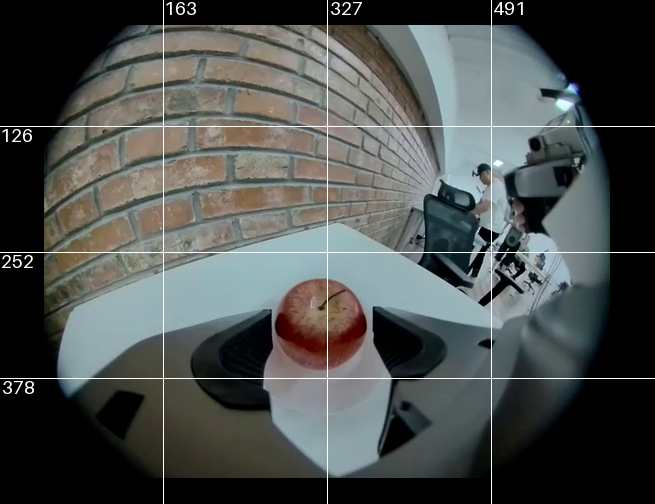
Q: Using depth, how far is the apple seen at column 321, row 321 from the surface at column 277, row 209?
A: 0.26 metres.
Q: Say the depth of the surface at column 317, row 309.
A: 0.08 metres.
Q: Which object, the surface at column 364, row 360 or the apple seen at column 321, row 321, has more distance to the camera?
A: The surface at column 364, row 360.
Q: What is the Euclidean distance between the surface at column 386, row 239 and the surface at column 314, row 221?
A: 0.79 metres.
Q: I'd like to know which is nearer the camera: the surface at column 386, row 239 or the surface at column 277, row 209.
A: The surface at column 277, row 209.
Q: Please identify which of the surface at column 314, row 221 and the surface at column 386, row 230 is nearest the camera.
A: The surface at column 314, row 221.
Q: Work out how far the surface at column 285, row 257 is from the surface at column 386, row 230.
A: 0.80 metres.
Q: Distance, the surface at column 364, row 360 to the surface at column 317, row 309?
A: 0.12 metres.
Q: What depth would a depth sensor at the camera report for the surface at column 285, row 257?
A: 0.26 metres.
